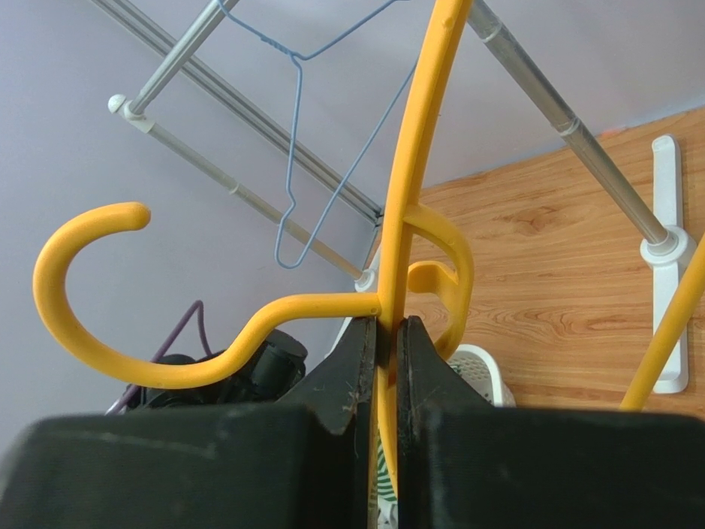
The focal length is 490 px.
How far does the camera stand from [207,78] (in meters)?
0.989

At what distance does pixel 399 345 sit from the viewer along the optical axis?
0.110m

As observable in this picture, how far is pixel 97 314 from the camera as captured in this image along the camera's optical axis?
2.774ft

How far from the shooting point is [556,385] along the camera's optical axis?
607mm

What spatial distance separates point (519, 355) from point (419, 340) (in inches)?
24.26

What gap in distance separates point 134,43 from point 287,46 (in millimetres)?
296

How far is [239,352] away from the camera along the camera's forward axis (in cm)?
13.6

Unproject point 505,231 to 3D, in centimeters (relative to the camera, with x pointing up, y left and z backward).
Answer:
(5.7, -26.7, -82.3)

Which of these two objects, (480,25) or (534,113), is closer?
(480,25)

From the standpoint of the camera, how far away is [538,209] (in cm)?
79.4

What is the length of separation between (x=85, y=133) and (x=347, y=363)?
36.27 inches

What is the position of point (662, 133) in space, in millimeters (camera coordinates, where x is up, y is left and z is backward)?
(195, -462, -681)

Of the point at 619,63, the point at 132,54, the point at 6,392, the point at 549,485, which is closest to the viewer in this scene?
the point at 549,485

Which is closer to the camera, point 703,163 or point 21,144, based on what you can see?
point 703,163

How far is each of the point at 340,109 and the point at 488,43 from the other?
0.597 meters

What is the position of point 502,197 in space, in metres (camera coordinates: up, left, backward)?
(0.125, -0.280, -0.878)

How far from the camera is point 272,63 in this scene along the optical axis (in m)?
0.928

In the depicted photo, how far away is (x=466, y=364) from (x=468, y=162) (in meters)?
0.470

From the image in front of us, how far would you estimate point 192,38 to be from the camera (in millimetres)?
535

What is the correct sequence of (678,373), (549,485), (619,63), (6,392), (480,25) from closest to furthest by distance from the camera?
(549,485) < (480,25) < (678,373) < (619,63) < (6,392)

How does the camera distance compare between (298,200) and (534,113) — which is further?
(298,200)

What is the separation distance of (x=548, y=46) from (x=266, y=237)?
2.140 ft

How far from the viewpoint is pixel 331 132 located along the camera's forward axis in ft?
3.407
